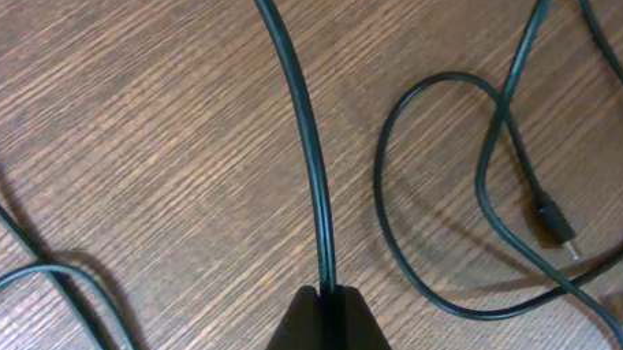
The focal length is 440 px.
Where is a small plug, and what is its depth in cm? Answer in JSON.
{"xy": [555, 222], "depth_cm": 17.7}
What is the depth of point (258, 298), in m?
0.168
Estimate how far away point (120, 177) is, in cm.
17.3
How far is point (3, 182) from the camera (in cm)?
16.9
